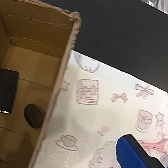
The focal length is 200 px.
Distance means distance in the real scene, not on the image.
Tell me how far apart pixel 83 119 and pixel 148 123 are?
0.387ft

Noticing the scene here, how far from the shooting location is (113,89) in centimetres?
33.1

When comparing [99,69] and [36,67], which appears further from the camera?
[99,69]

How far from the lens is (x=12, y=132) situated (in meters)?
0.275

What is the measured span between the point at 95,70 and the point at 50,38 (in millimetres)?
102

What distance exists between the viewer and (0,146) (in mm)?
266

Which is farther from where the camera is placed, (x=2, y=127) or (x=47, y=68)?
(x=47, y=68)

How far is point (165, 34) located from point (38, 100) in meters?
0.289

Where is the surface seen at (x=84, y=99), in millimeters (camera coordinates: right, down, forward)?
(0, 25, 316)

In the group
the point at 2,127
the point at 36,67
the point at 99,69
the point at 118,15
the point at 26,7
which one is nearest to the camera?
the point at 26,7

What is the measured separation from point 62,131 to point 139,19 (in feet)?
0.856

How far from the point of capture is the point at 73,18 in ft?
0.650

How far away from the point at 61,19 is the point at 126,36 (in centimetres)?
18.8

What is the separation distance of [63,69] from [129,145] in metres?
0.098

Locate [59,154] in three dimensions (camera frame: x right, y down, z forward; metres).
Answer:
(-0.034, 0.107, 0.289)

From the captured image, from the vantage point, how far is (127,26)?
0.369 metres

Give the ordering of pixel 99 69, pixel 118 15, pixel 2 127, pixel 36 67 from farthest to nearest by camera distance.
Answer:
pixel 118 15
pixel 99 69
pixel 36 67
pixel 2 127

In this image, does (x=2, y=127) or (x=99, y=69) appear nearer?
(x=2, y=127)

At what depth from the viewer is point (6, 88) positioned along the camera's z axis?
0.280 meters

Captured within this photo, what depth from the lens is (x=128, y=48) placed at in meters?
0.357

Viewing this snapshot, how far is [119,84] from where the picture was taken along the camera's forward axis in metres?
0.336

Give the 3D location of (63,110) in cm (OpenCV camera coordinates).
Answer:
(-3.1, 4.1, 30.6)

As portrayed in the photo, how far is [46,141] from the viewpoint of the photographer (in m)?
0.289
